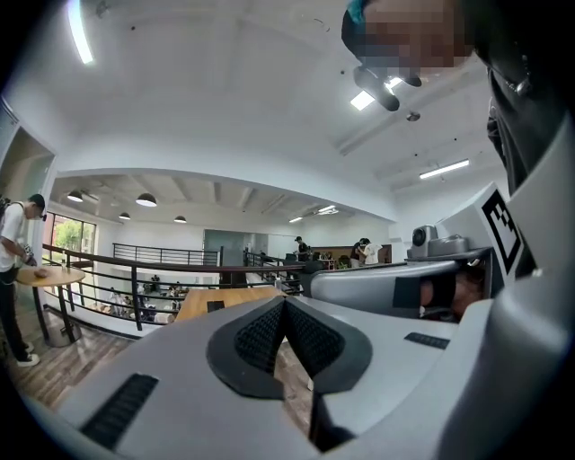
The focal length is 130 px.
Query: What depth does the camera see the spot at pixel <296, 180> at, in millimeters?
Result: 1987 millimeters
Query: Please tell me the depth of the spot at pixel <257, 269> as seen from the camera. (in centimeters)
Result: 164.8 centimeters
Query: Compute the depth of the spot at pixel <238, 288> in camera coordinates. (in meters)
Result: 1.398 meters
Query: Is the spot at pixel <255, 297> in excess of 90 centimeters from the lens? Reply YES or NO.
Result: YES
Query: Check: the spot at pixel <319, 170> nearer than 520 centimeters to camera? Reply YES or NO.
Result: YES
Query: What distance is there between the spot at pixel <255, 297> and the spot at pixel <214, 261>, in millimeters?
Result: 5852 millimeters
